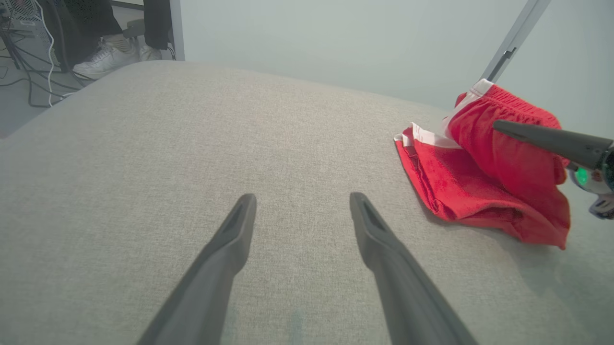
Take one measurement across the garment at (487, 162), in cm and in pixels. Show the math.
Actual span ≈ 14.0 cm
Edges: (471, 226), (507, 91)
Apparent span = √((507 - 471)² + (226 - 91)²) = 140 px
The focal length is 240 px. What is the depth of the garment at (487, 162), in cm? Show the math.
Depth = focal length × actual span / apparent span = 240 × 14.0 / 140 = 24.0 cm
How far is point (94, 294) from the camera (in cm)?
14.1
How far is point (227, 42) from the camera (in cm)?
69.7
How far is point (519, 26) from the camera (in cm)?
66.5
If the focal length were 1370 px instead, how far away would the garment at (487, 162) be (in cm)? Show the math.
Depth = focal length × actual span / apparent span = 1370 × 14.0 / 140 = 137.0 cm
